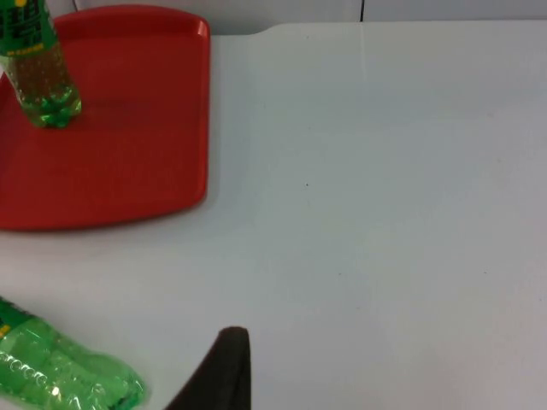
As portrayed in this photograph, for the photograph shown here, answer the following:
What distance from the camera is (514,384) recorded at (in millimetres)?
390

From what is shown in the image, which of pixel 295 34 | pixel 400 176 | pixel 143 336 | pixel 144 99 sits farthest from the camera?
pixel 295 34

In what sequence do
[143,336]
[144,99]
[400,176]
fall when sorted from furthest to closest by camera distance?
[144,99]
[400,176]
[143,336]

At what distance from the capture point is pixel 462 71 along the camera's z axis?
64.2cm

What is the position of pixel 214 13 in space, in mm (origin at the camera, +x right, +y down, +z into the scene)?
(-80, -288, 728)

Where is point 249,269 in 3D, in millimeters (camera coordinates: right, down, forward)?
(-20, 44, 465)

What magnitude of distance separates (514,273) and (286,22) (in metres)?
0.468

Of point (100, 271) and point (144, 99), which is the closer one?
point (100, 271)

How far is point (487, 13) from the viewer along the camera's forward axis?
28.10 inches

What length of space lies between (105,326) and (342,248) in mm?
215

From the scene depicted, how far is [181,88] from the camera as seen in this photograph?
638 millimetres

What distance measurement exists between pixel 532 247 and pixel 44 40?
0.507 m

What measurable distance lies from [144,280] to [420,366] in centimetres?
24.1

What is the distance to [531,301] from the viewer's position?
43.4 cm

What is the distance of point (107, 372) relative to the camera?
1.232 feet

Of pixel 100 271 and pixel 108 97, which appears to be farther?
pixel 108 97

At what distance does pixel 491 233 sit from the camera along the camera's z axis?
480mm

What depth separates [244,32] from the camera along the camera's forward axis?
749mm

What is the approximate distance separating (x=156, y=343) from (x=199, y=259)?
87 millimetres

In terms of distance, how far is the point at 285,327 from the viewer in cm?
42.7

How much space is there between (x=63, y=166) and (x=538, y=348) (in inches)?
18.84

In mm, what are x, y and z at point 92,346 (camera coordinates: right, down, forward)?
(-145, 102, 424)

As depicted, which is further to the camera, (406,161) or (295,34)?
(295,34)
